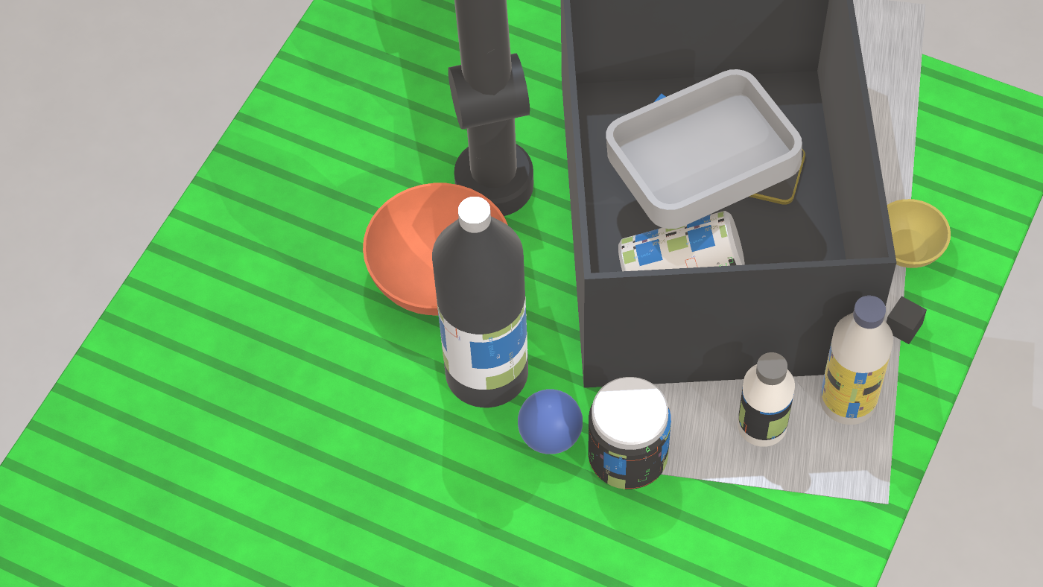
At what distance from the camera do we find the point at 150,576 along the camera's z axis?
81.72 inches

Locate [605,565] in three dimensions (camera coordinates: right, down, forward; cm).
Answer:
(8.4, 27.2, 207.1)

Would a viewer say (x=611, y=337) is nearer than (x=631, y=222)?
Yes

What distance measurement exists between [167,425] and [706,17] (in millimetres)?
733

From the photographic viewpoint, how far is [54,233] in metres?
3.11

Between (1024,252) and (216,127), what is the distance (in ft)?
4.06

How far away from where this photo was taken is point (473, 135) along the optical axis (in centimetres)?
219.3

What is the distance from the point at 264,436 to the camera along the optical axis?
2.15m

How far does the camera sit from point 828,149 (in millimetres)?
2317

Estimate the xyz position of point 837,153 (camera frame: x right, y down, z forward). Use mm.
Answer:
(345, -154, 2265)

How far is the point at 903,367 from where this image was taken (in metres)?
2.18

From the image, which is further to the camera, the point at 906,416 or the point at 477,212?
the point at 906,416

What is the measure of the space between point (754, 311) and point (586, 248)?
0.18 meters

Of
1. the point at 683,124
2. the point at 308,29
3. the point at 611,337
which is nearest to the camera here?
the point at 611,337

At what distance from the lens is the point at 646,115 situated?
7.228 ft

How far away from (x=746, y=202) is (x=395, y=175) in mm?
392

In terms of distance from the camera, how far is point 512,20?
7.960 feet
